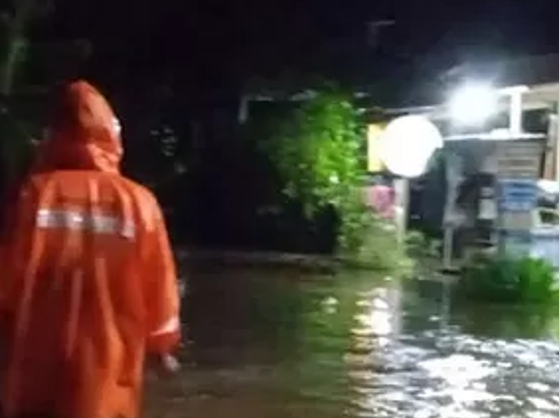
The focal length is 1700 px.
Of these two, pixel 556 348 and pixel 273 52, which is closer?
pixel 556 348

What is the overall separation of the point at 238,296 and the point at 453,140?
16.8 ft

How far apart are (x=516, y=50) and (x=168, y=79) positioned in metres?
10.1

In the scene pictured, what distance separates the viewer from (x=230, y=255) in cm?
2519

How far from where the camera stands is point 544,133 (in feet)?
77.0

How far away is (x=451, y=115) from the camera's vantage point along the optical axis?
909 inches

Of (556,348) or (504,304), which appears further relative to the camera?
(504,304)

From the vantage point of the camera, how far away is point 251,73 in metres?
30.1

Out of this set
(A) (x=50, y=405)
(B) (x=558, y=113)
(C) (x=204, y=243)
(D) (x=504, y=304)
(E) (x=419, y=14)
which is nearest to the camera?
(A) (x=50, y=405)

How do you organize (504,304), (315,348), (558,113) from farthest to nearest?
(558,113), (504,304), (315,348)

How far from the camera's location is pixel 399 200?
26.1 m

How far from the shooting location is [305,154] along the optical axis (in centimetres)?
2683

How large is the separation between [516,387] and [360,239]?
13.1 metres

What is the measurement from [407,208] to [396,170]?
4.88 metres

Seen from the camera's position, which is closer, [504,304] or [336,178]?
[504,304]

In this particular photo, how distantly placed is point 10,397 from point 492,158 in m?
12.9

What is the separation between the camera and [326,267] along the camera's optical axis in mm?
23053

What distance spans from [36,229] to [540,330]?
7234 mm

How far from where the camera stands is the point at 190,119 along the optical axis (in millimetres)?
32505

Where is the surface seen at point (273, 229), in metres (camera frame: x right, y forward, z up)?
(-0.10, 26.89, -0.33)

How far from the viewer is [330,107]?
1064 inches

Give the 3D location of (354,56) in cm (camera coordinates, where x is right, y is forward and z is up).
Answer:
(130, 2998, 267)

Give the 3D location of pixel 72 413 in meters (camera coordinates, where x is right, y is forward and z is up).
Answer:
(-1.15, 9.35, -1.14)
